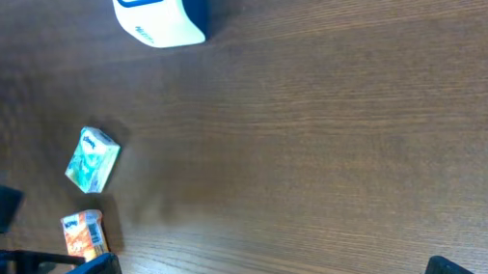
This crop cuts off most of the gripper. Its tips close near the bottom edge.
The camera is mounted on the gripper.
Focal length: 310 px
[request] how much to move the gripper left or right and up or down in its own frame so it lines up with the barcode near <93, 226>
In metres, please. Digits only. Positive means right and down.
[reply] -0.241, 0.186
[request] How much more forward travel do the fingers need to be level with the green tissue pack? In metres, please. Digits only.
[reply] 0.289
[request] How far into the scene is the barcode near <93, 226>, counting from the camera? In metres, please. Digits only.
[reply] 0.417
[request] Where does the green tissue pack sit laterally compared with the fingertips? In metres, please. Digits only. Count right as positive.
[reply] -0.242
